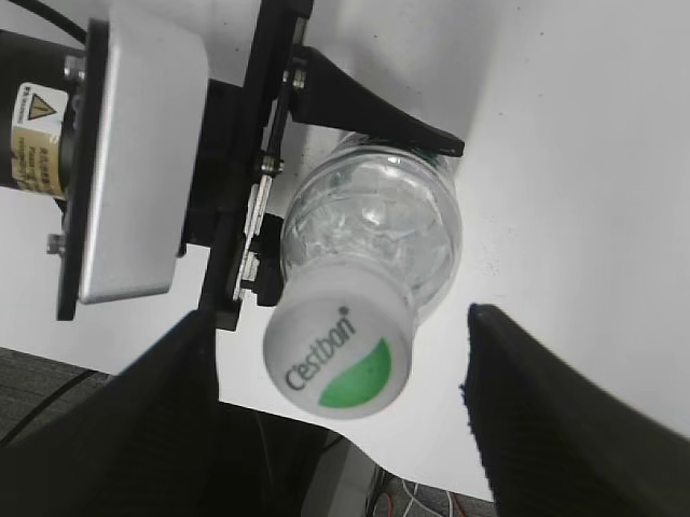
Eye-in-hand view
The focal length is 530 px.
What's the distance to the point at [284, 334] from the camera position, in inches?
4.2
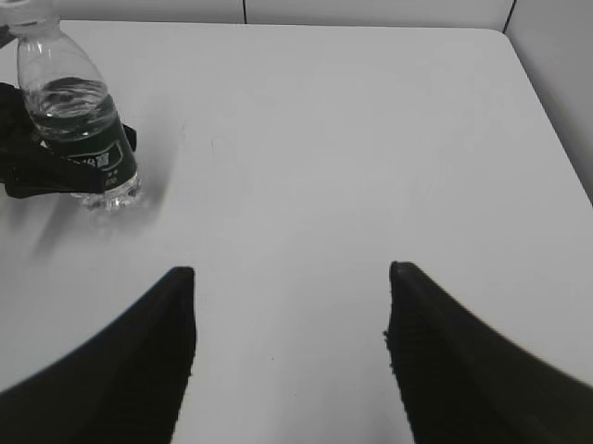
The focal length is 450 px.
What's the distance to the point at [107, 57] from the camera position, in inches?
24.4
